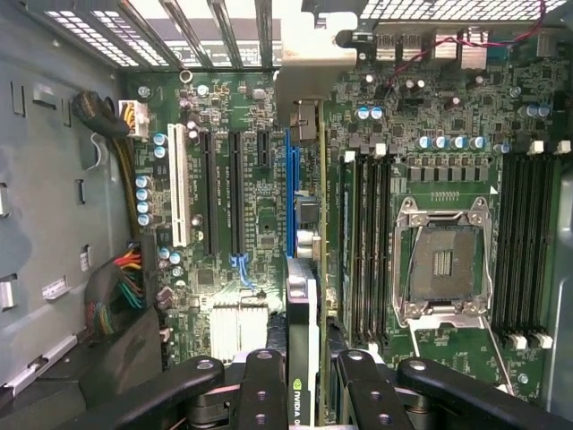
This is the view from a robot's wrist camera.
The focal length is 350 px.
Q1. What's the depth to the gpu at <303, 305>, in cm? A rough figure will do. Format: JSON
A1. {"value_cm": 13}

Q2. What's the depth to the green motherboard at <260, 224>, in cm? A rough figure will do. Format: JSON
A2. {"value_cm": 27}

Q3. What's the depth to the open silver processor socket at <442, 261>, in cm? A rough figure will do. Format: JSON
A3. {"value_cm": 27}

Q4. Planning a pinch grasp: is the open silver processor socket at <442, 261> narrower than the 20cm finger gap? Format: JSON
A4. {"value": true}

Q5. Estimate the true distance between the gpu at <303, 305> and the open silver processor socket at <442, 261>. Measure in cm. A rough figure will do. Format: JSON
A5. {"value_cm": 18}

